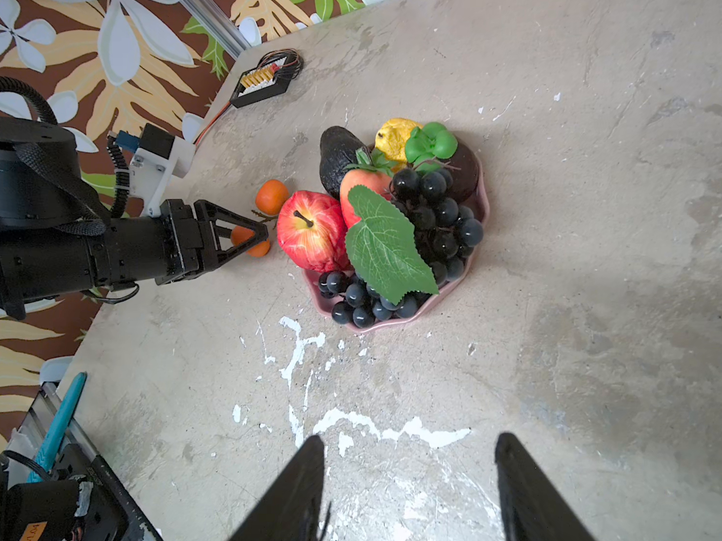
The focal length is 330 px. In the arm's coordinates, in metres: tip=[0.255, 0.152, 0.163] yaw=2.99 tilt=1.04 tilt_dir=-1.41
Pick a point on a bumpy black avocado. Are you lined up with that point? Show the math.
Bumpy black avocado: pixel (340, 143)
Spot straight below the gripper: (513, 453)
Error right in the picture ~ -0.105 m
Error up in the picture ~ 0.243 m
Picture right, in the arm's axes = (cos(yaw), sin(yaw)) = (cos(2.99), sin(2.99)) = (-0.989, 0.151)
Picture up, in the arm's axes = (-sin(yaw), cos(yaw)) = (-0.151, -0.989)
Move = error right * picture right + error up * picture up = -0.105 * (-0.989, 0.151) + 0.243 * (-0.151, -0.989) = (0.067, -0.256) m
Target = tip + move = (0.255, 0.152) + (0.067, -0.256) = (0.322, -0.104) m
Length of the move = sqrt(0.067**2 + (-0.256)**2) = 0.265 m
Lined up (within 0.02 m)? 0.265 >= 0.02, so no
